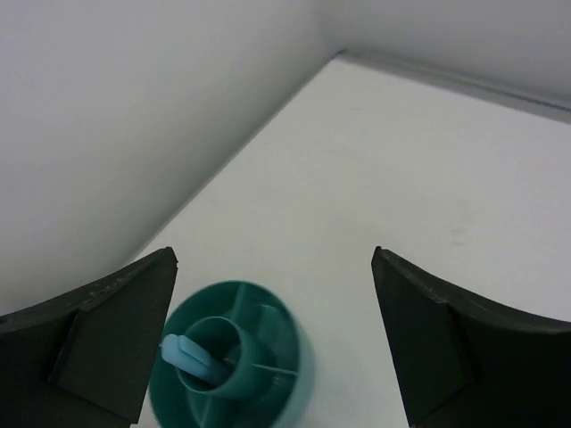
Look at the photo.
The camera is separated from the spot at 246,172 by 55.5 centimetres.
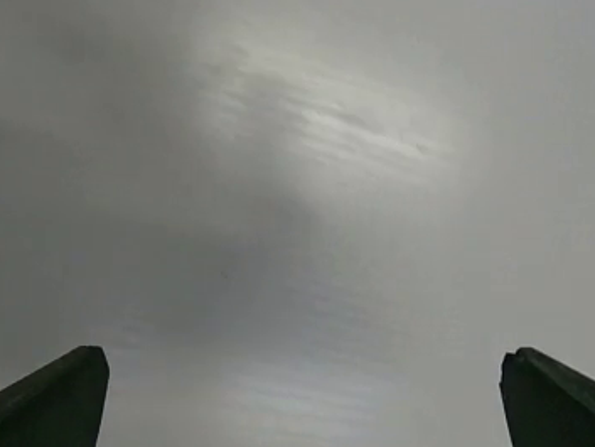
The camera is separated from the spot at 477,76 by 22.6 centimetres.
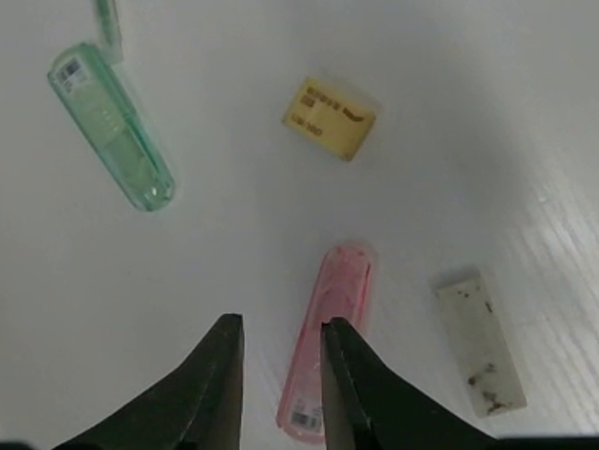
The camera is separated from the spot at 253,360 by 28.9 centimetres.
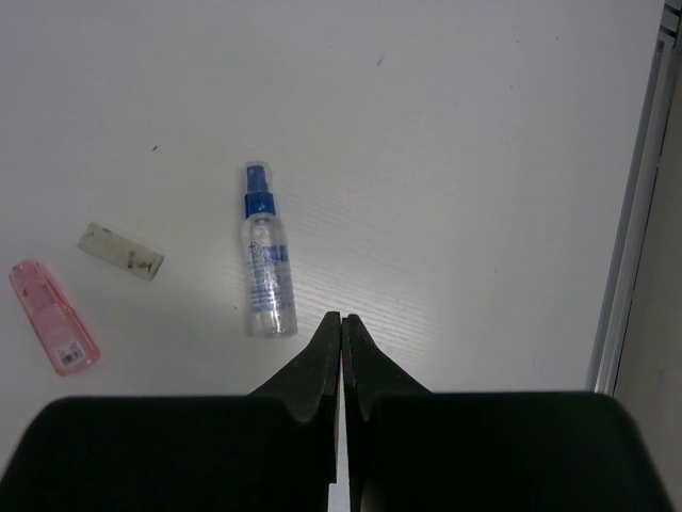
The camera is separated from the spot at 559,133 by 39.7 centimetres.
